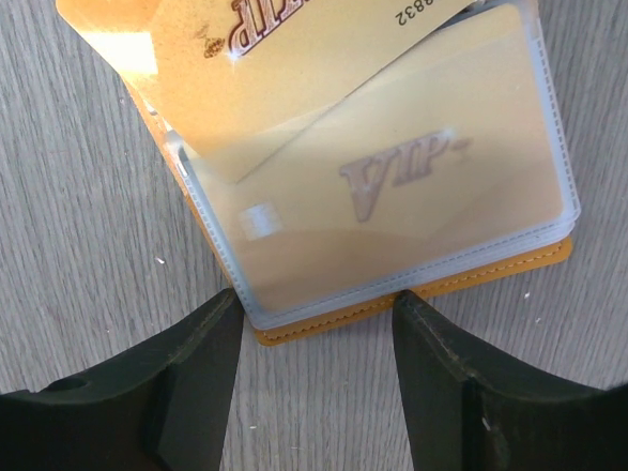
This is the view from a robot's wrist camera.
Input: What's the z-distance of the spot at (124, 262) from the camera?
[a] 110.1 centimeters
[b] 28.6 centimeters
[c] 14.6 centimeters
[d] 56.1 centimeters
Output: c
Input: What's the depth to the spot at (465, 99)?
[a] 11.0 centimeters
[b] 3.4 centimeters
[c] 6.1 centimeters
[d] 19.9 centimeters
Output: a
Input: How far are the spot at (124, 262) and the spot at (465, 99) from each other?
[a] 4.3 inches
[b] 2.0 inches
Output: a
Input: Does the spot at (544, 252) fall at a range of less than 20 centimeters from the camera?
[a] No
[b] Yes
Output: b
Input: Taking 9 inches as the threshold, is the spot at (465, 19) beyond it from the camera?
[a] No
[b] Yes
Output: a
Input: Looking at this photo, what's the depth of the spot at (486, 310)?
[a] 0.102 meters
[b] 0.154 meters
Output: b
